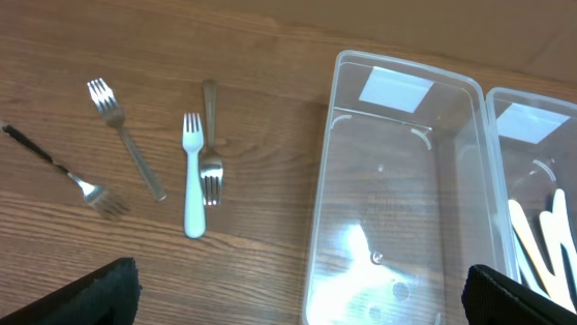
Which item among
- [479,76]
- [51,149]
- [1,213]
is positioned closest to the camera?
[1,213]

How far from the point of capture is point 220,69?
1.621ft

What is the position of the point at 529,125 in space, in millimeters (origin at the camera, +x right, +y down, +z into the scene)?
(332, -50, 442)

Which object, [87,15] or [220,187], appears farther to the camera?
[87,15]

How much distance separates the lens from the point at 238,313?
342 millimetres

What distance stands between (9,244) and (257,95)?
323mm

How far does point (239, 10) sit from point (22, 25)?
1.021 feet

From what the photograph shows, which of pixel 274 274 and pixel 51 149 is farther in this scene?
pixel 51 149

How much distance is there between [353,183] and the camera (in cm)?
42.8

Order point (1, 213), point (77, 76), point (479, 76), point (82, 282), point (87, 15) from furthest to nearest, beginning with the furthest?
point (479, 76) → point (87, 15) → point (77, 76) → point (1, 213) → point (82, 282)

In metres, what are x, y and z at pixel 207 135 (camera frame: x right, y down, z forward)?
(-0.104, -0.035, 0.436)

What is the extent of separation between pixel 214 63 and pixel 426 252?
15.22 inches

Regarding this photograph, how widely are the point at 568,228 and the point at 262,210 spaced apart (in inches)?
16.19

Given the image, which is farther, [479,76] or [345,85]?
[479,76]

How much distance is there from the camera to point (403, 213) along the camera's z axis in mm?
416

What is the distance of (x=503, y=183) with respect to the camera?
0.337 m

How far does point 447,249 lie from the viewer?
400mm

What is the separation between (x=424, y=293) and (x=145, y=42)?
50.4 centimetres

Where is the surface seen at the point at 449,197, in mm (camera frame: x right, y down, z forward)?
(213, 46, 435)

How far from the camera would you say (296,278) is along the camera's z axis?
364 millimetres

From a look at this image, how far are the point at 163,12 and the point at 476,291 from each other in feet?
1.904

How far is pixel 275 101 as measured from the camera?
0.477 m

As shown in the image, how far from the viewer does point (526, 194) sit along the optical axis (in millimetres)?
456
